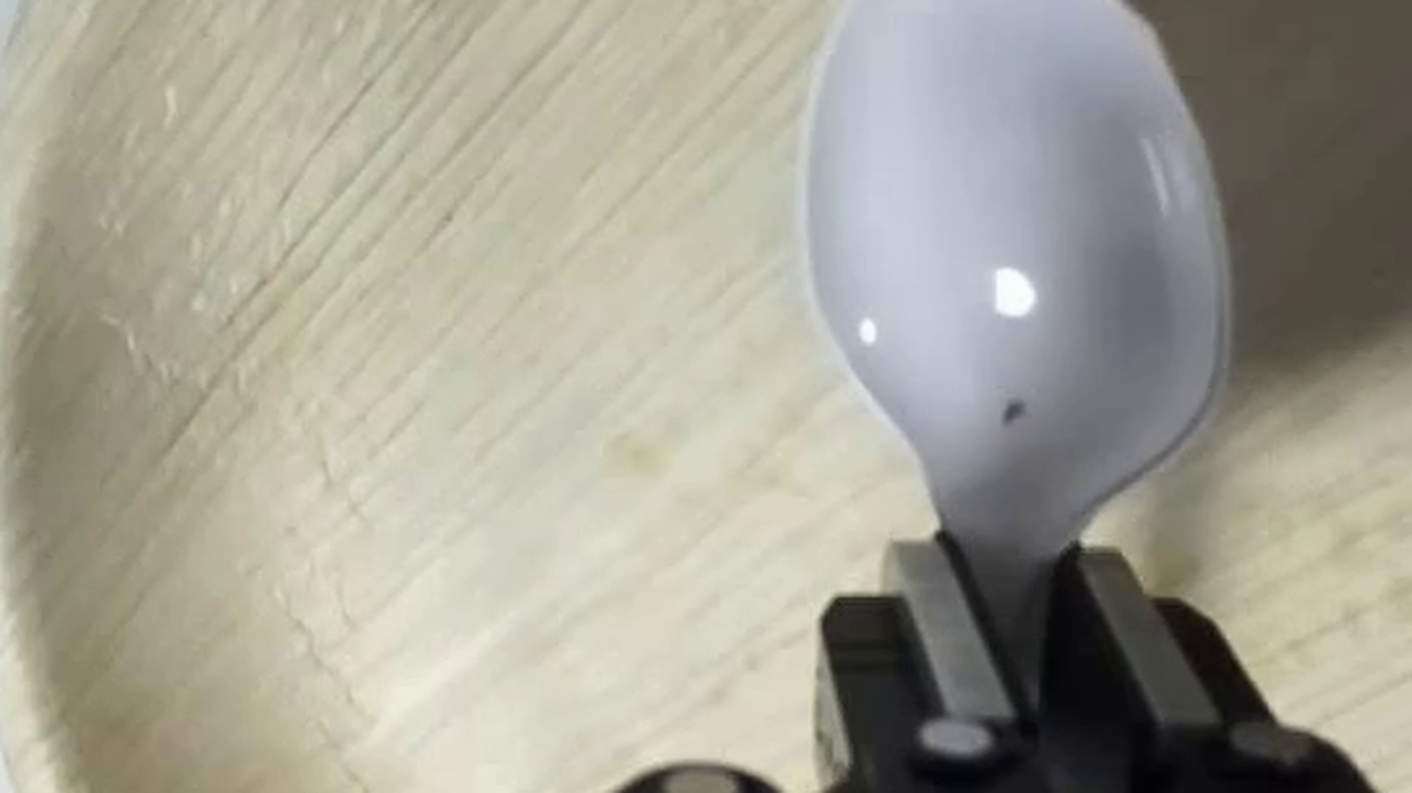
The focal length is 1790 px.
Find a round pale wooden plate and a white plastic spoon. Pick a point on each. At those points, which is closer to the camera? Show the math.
Round pale wooden plate: at (241, 298), depth: about 23.4 cm
White plastic spoon: at (1011, 202), depth: about 16.4 cm
Compare the depths: 16.4 < 23.4
Answer: white plastic spoon
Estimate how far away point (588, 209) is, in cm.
21.5
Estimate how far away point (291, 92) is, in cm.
22.3
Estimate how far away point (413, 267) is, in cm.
22.6
